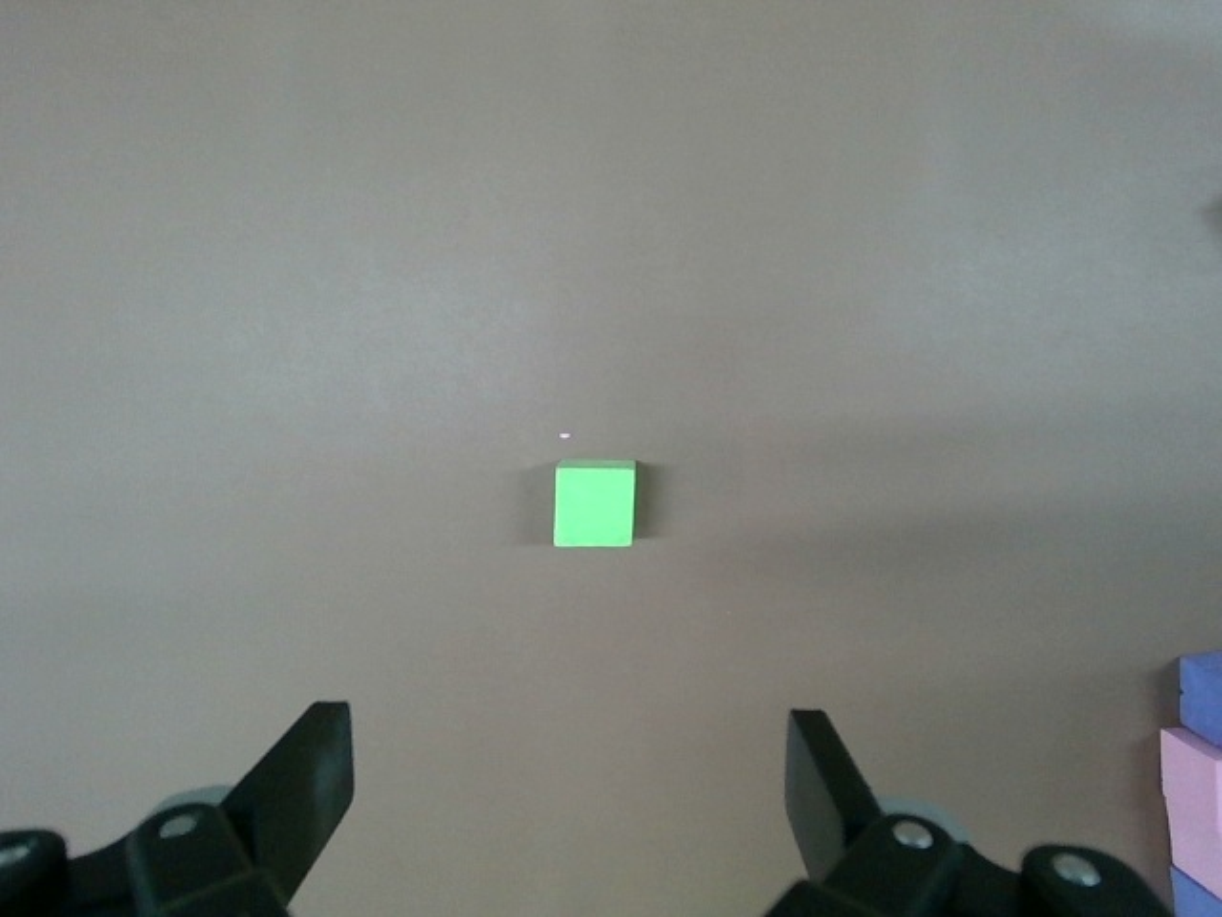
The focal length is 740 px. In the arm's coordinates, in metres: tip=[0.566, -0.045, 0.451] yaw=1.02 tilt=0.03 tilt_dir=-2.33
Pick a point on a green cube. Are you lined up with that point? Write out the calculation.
Green cube: at (596, 491)
Where the gripper would land: (620, 506)
Error right in the picture ~ -0.018 m
Error up in the picture ~ 0.011 m
Picture right, in the arm's axes = (cos(yaw), sin(yaw)) = (cos(1.02), sin(1.02)) = (0.523, 0.852)
Picture up, in the arm's axes = (-sin(yaw), cos(yaw)) = (-0.852, 0.523)
Move = error right * picture right + error up * picture up = -0.018 * (0.523, 0.852) + 0.011 * (-0.852, 0.523) = (-0.019, -0.010) m
Goal = tip + move = (0.566, -0.045) + (-0.019, -0.010) = (0.547, -0.055) m
Distance to move = sqrt((-0.019)**2 + (-0.010)**2) = 0.021 m
Lined up (within 0.02 m)? 0.021 >= 0.02, so no
